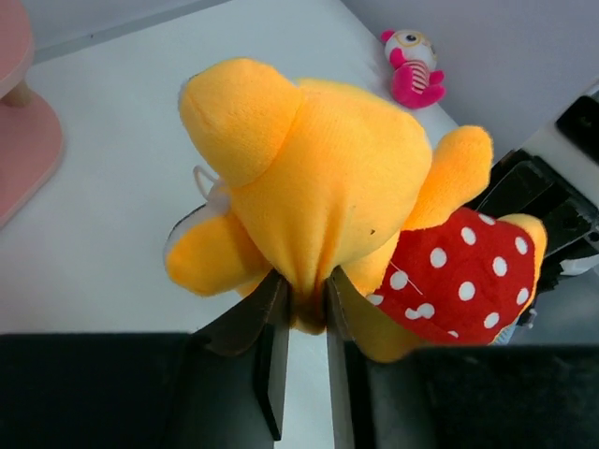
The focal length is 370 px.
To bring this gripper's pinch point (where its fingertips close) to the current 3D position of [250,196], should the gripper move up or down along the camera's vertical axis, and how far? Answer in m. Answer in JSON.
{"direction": "up", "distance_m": 0.029}

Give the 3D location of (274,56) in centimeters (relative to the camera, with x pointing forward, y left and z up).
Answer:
(71.1, 5.8, 32.9)

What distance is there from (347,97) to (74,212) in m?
0.469

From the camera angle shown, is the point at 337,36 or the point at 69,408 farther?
the point at 337,36

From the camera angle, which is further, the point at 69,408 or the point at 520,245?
the point at 520,245

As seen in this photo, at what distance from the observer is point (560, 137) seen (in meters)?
0.209

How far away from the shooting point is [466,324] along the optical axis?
156mm

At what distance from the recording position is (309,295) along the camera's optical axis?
0.417ft

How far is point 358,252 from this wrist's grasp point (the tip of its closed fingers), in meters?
0.029

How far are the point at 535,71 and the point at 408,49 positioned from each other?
25.5cm

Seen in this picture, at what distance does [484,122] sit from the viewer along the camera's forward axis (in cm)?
84.4

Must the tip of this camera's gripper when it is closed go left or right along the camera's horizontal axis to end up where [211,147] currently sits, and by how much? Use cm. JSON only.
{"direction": "left", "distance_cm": 3.1}

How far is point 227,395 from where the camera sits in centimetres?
5.0

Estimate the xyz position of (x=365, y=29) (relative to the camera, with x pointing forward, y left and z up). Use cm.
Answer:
(85.3, -14.4, 46.0)

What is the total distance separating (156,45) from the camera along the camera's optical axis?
0.622 metres

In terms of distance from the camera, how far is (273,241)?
0.405 feet

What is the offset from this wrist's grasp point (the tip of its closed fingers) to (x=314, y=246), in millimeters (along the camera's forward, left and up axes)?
(-28, -3, 12)

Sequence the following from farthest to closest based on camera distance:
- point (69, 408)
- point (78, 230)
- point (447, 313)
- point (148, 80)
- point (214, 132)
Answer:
point (148, 80) > point (78, 230) > point (447, 313) > point (214, 132) > point (69, 408)

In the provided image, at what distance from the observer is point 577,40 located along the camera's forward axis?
2.150ft

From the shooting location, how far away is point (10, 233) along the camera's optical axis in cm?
43.9

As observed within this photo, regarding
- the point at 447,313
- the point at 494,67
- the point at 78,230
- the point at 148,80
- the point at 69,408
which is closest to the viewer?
the point at 69,408

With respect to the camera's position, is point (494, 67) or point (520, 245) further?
point (494, 67)

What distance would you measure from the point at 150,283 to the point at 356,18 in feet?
2.481

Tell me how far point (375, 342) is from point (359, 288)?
0.239ft

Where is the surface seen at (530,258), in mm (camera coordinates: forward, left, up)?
(171, -107, -16)

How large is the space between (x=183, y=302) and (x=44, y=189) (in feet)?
0.764

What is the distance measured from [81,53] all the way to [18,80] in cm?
29.1
